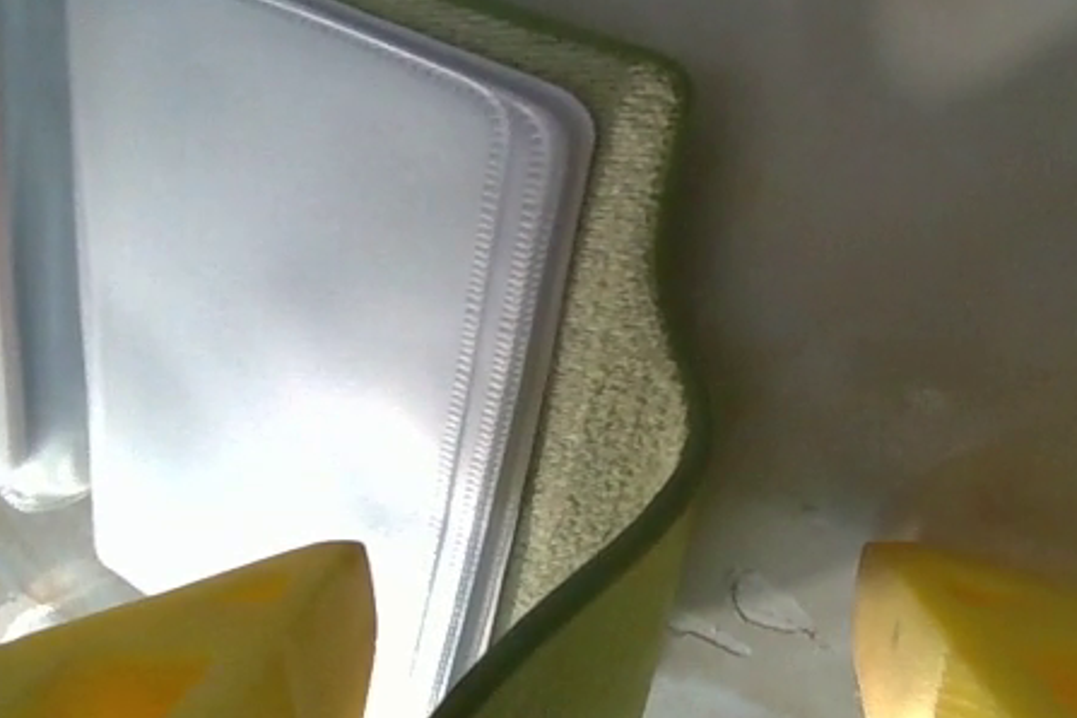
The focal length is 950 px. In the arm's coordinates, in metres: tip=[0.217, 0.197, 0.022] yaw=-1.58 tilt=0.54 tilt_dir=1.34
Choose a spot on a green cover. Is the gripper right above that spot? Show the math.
Green cover: pixel (622, 420)
Spot straight below the gripper: (616, 590)
Gap right in the image ≈ -0.002 m
Gap up in the image ≈ 0.016 m
Image right, in the arm's axes = (cos(yaw), sin(yaw)) = (cos(-1.58), sin(-1.58)) = (-0.009, -1.000)
Image up, in the arm's axes = (-sin(yaw), cos(yaw)) = (1.000, -0.009)
Move = gap right * image right + gap up * image up = -0.002 * (-0.009, -1.000) + 0.016 * (1.000, -0.009) = (0.016, 0.002) m
Goal = tip + move = (0.217, 0.197) + (0.016, 0.002) = (0.233, 0.199) m
Length of the move = sqrt(0.016^2 + 0.002^2) = 0.016 m
Lined up (within 0.02 m)? 0.016 < 0.02, so yes
